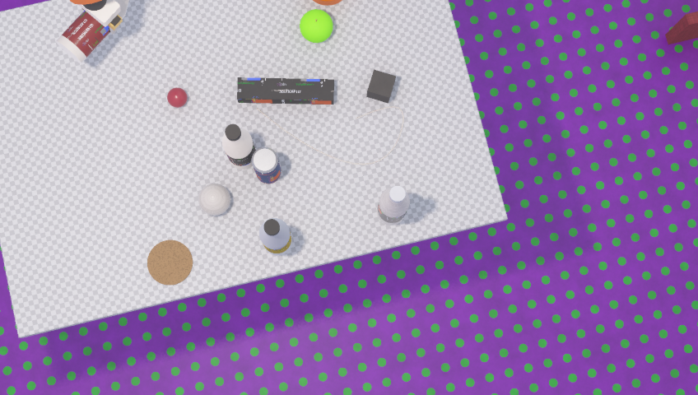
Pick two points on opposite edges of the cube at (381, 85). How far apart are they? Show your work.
Actual size ≈ 5.7 cm
Edges: (377, 99), (385, 73)
Size in pixels = √((385 - 377)² + (99 - 73)²) = 27 px
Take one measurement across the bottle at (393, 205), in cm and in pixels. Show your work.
Actual size ≈ 5.6 cm
Edges: (380, 199), (406, 211)
Size in pixels = √((406 - 380)² + (211 - 199)²) = 29 px
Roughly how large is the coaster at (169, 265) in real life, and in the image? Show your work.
Actual size ≈ 9.3 cm
Edges: (169, 240), (169, 285)
Size in pixels = 285 - 240 = 45 px
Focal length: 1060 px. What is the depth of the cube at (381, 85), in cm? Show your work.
Distance = focal length × actual size / size in pixels = 1060 × 5.7 / 27 = 223.8 cm
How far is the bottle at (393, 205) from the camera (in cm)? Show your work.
Distance = focal length × actual size / size in pixels = 1060 × 5.6 / 29 = 204.7 cm
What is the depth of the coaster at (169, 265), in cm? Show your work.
Distance = focal length × actual size / size in pixels = 1060 × 9.3 / 45 = 219.1 cm
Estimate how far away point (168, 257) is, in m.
2.20
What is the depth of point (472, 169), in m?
2.24
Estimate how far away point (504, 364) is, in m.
3.11
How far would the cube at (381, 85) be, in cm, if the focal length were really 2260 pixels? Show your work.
Distance = focal length × actual size / size in pixels = 2260 × 5.7 / 27 = 477.1 cm
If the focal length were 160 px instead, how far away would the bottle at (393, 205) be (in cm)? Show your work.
Distance = focal length × actual size / size in pixels = 160 × 5.6 / 29 = 30.9 cm
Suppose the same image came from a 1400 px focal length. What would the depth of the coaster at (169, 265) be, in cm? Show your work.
Distance = focal length × actual size / size in pixels = 1400 × 9.3 / 45 = 289.3 cm
